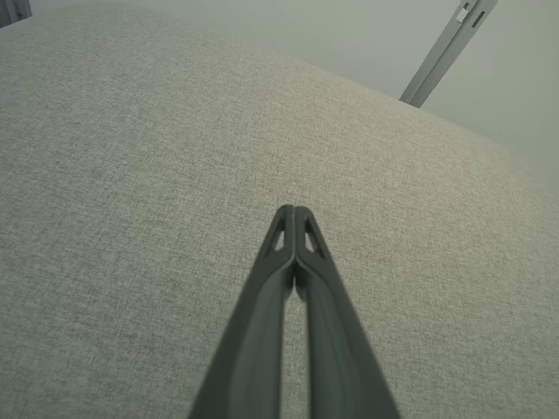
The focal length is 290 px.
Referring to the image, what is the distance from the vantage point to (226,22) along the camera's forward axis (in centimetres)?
58.8

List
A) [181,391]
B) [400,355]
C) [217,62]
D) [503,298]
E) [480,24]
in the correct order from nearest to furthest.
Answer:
[181,391] < [400,355] < [503,298] < [217,62] < [480,24]

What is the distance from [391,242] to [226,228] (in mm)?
121

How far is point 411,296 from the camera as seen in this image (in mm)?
189

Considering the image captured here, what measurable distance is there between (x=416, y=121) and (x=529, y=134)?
0.582 metres

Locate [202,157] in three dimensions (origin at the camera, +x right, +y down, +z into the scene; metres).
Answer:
(-0.056, -0.037, 0.205)

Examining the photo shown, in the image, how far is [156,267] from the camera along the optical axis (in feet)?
0.504

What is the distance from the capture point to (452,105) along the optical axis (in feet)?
2.275

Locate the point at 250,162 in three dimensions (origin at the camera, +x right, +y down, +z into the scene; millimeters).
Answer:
(-23, -36, 216)

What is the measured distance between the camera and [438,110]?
0.710 m

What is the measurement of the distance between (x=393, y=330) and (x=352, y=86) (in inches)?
12.60

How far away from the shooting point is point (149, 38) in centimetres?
28.9

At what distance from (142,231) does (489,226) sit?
288 mm

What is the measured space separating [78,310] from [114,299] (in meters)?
0.015

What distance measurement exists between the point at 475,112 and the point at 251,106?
0.695 m

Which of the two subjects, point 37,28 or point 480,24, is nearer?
point 37,28

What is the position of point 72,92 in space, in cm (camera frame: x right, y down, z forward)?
(-15.6, -8.8, 20.8)

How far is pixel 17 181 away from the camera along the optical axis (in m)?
0.156

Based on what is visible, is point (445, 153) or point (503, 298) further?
point (445, 153)

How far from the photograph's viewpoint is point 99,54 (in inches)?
9.73

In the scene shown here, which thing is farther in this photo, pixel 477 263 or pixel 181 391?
pixel 477 263

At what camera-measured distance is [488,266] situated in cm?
22.5

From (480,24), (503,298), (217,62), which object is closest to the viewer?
(503,298)
